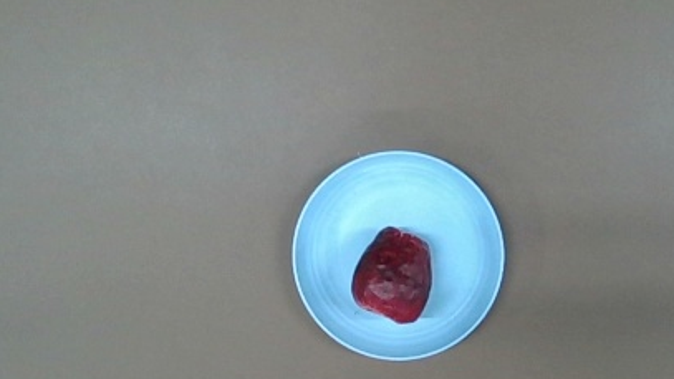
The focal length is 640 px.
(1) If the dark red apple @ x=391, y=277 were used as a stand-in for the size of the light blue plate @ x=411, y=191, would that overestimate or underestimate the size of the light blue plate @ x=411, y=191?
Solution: underestimate
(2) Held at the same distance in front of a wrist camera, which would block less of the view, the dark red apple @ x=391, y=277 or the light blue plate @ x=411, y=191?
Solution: the dark red apple
